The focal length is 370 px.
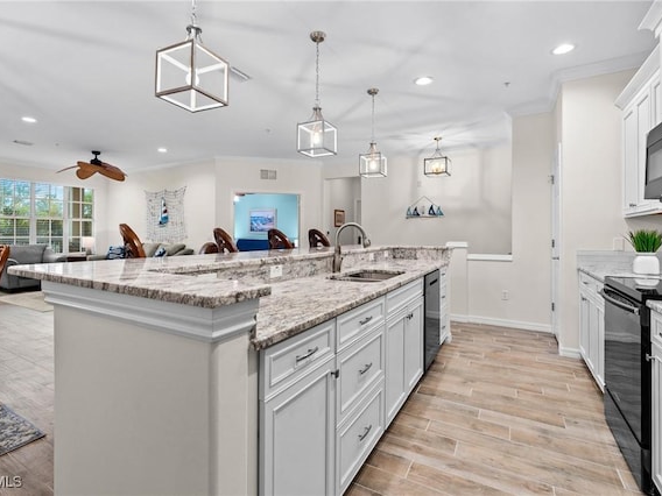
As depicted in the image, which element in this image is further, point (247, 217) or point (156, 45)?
point (247, 217)

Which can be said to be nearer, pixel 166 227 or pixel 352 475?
pixel 352 475

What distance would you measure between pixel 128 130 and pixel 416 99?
4.13m

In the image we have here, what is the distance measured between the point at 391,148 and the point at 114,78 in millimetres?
4345

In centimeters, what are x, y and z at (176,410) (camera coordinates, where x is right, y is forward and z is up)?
(-40, 94, -42)

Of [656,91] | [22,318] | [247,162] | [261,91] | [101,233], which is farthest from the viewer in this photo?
[101,233]

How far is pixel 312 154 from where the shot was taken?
313 centimetres

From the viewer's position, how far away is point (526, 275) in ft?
15.3

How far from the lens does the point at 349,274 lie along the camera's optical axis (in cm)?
291

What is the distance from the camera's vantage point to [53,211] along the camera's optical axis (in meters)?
8.23

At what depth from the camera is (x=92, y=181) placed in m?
8.82

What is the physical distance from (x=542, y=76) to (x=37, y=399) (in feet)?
16.4

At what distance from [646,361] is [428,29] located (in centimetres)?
248

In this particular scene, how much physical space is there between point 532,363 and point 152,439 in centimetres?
342

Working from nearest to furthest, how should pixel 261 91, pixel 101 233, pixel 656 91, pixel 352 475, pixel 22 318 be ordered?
pixel 352 475 → pixel 656 91 → pixel 261 91 → pixel 22 318 → pixel 101 233

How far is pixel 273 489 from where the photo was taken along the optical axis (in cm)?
115

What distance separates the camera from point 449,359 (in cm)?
356

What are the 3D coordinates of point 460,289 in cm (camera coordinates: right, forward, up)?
(174, 510, -55)

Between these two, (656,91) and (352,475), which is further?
(656,91)

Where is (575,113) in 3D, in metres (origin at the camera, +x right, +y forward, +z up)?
(2.24, 3.55, 1.24)

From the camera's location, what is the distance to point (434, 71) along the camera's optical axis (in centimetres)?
353

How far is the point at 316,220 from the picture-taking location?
7720 mm

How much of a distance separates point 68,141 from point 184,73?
18.5 feet
